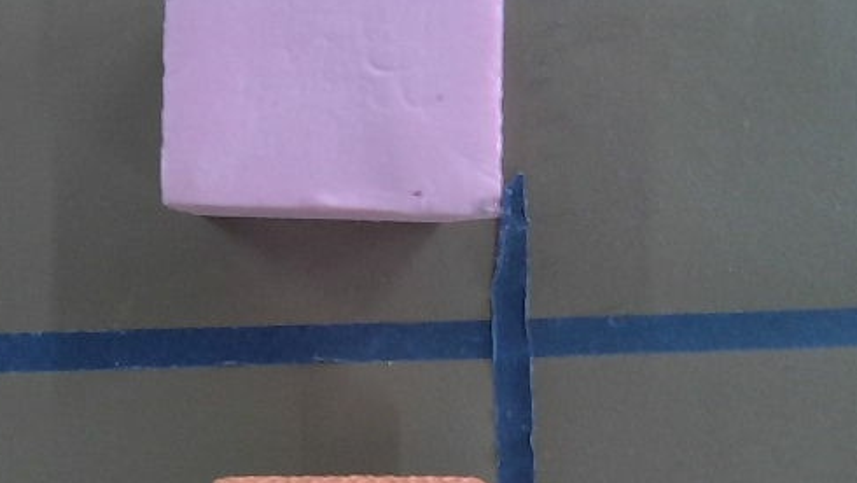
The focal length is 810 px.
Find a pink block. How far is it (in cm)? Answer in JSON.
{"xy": [334, 11], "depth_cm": 14.8}
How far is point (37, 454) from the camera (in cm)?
20.1
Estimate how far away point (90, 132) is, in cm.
20.4
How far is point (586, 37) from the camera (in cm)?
21.0
